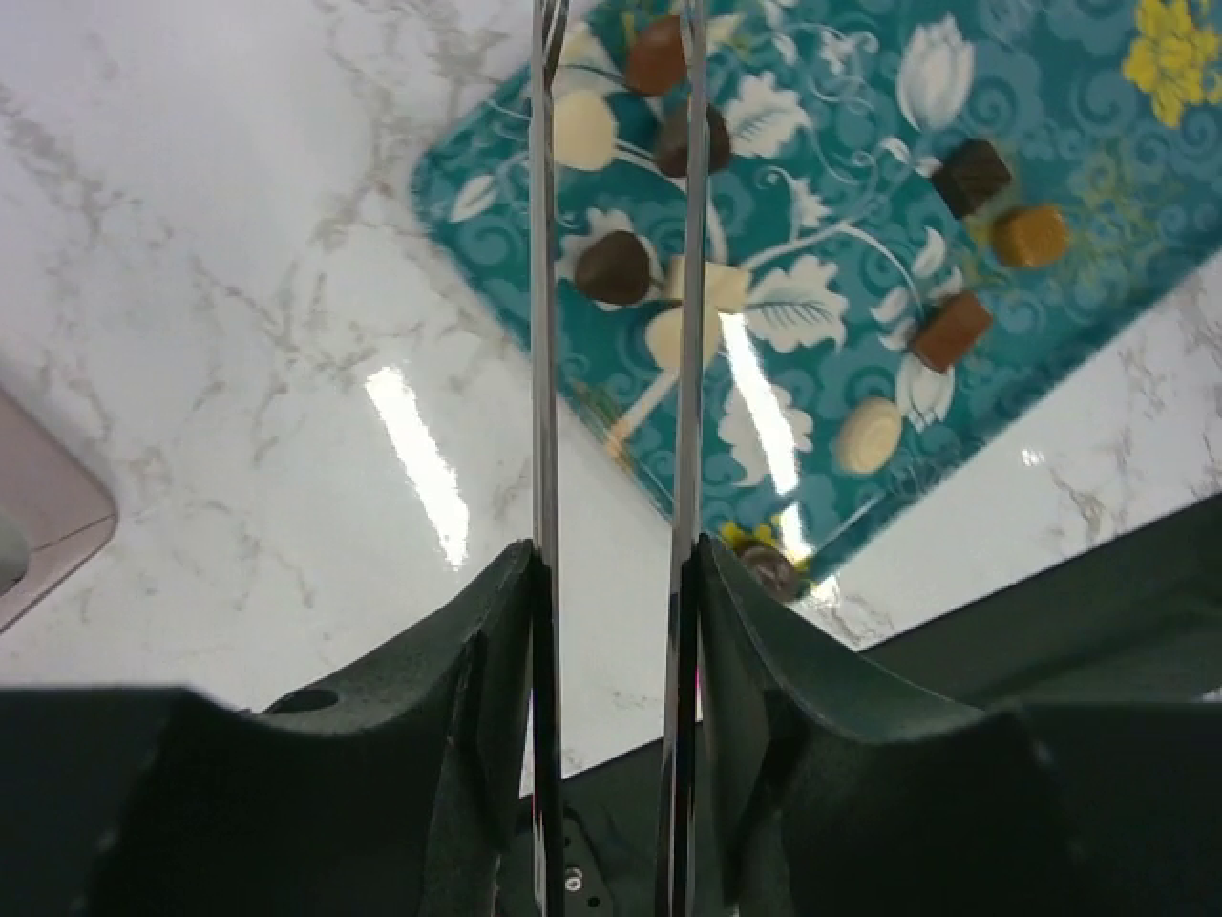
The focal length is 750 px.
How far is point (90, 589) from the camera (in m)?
0.337
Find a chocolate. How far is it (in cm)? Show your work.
Pixel: (940, 344)
Endpoints: (924, 364), (979, 300)
Apparent size = √((979 − 924)² + (364 − 300)²) = 84 px
Actual size ≈ 3.9 cm
Depth = focal length × actual size / apparent size = 750 × 3.9 / 84 = 34.8 cm
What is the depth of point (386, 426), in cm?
34.1
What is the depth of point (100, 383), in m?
0.321
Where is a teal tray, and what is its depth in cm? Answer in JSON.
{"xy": [846, 100], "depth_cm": 33.5}
